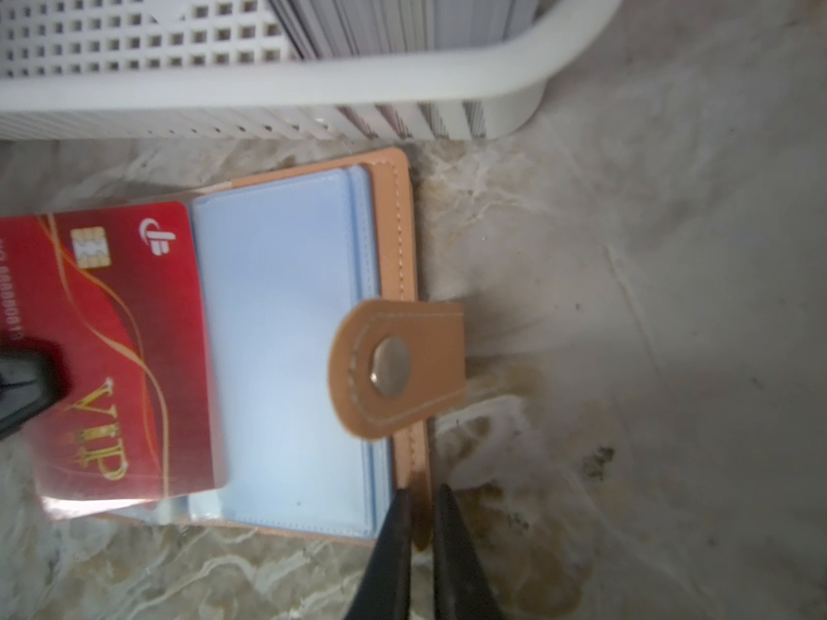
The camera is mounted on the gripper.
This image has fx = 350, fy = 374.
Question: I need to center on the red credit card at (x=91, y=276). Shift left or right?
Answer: I'm going with left.

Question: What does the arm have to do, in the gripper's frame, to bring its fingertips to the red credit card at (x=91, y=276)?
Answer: Go 102 mm to the left, 49 mm up and 35 mm forward.

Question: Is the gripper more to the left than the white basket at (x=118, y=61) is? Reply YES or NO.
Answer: NO

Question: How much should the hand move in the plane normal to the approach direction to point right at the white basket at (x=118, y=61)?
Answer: The in-plane displacement from the gripper axis to the white basket at (x=118, y=61) amounts to 111 mm to the left and 106 mm up.

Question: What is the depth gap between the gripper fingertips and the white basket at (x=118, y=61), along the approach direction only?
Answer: About 85 mm along the axis.

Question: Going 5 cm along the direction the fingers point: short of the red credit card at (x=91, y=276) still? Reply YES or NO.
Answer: NO

